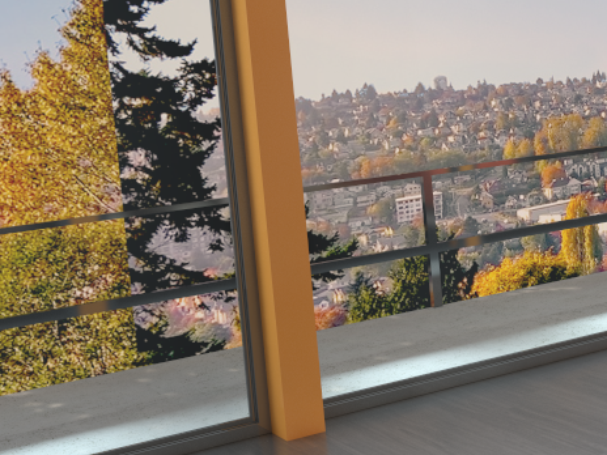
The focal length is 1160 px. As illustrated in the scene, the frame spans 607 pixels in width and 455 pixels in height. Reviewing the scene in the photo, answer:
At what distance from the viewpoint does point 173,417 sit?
4982 millimetres

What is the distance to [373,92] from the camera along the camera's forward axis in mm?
5256

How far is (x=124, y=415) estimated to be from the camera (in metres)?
4.90

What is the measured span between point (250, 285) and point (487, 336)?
1.26 meters

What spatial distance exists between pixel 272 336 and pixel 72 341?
2.62 feet

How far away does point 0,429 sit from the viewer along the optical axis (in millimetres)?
4709

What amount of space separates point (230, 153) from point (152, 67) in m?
0.49

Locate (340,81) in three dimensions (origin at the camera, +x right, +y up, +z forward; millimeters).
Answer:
(165, 652, 5187)

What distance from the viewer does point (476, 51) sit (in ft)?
17.9

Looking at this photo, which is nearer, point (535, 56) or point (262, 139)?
point (262, 139)

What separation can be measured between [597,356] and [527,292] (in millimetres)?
488

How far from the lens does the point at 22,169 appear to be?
4.66 meters

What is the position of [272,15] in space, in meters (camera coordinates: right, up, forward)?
(-0.13, 0.88, 4.82)

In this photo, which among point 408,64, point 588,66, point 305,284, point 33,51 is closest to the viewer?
point 33,51

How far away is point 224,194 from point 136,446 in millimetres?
1079

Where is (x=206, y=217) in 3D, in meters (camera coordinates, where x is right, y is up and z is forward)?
(-0.40, 0.04, 4.98)

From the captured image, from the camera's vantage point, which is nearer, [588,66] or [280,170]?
[280,170]

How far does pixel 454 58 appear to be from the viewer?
542 cm

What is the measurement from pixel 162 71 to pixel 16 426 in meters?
1.50

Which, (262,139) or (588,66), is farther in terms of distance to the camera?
(588,66)

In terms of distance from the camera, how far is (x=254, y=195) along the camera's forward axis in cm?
496

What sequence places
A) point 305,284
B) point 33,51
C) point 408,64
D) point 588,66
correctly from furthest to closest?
1. point 588,66
2. point 408,64
3. point 305,284
4. point 33,51

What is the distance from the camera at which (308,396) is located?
501 centimetres
